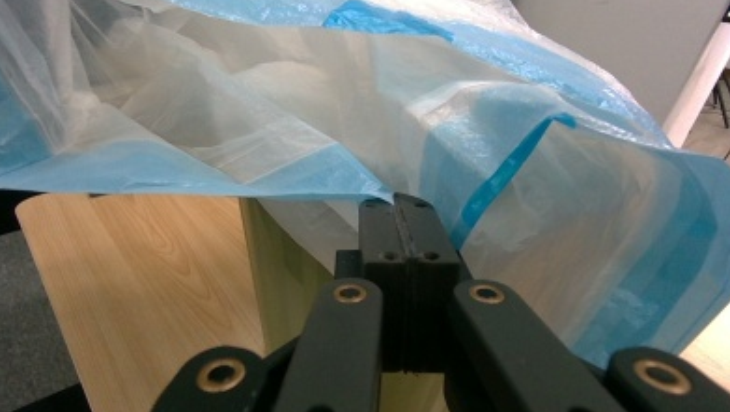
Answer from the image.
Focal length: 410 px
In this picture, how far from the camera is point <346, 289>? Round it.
7 cm

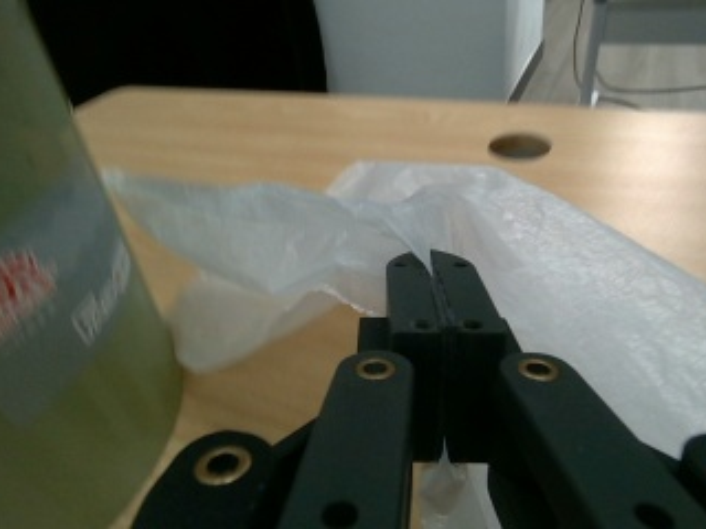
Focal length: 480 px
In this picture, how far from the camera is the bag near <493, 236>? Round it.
26 cm

